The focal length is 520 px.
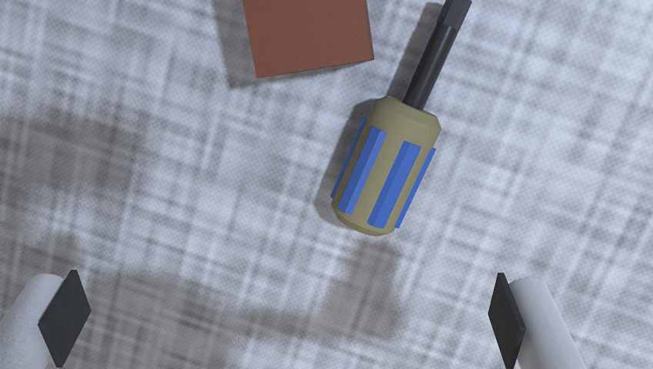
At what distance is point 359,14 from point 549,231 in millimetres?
106

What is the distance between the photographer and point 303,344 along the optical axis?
213 mm

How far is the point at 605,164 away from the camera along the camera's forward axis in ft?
0.599

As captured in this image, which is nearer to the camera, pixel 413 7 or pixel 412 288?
pixel 413 7

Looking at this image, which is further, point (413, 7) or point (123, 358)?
point (123, 358)

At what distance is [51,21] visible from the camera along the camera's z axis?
194 mm

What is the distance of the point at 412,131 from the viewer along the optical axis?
0.163 metres

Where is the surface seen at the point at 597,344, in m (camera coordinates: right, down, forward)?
(0.103, 0.061, 0.198)

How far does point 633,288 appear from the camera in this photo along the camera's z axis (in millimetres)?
191

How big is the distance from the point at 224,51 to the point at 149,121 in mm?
40

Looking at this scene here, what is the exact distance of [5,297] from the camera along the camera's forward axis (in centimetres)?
22.5

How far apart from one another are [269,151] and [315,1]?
0.064m

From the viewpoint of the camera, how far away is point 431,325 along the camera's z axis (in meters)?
0.204

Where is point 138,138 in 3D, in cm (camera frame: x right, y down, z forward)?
(-7.3, -1.8, 20.1)

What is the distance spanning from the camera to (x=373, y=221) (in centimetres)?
17.0

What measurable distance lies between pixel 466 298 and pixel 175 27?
14.9cm

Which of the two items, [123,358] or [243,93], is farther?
[123,358]
